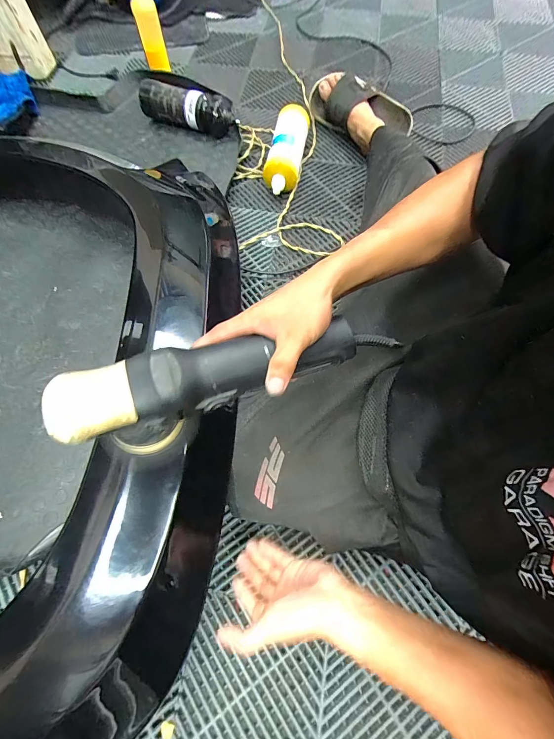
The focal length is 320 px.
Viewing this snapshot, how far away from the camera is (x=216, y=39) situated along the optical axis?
3.270ft

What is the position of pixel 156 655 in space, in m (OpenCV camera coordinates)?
(-0.143, 0.338, 0.378)

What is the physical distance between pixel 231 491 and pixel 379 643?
23.9 centimetres

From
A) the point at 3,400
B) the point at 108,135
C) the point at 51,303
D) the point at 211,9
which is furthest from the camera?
the point at 211,9

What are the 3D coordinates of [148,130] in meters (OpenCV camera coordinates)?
(-0.345, -0.642, 0.857)

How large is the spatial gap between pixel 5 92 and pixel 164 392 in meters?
1.169

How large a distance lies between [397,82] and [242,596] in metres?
1.314

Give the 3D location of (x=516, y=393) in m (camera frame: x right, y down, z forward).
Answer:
(0.166, 0.017, 0.221)

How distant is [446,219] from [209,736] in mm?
719

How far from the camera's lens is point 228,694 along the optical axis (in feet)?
1.491

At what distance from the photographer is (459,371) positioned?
0.289 meters

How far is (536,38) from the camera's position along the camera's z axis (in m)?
1.011

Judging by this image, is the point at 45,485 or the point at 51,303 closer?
the point at 45,485

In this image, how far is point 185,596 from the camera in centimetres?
41.6

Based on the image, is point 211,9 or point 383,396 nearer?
point 383,396

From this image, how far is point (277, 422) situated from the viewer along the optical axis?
0.454m

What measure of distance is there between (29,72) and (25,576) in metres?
1.330

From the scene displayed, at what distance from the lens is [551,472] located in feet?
0.614

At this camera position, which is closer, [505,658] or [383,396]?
[505,658]

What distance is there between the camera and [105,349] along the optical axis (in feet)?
2.052

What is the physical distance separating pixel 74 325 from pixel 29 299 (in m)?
0.129

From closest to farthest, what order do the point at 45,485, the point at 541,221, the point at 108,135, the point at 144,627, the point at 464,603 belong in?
the point at 541,221 < the point at 464,603 < the point at 144,627 < the point at 45,485 < the point at 108,135

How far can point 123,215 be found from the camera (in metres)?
0.735
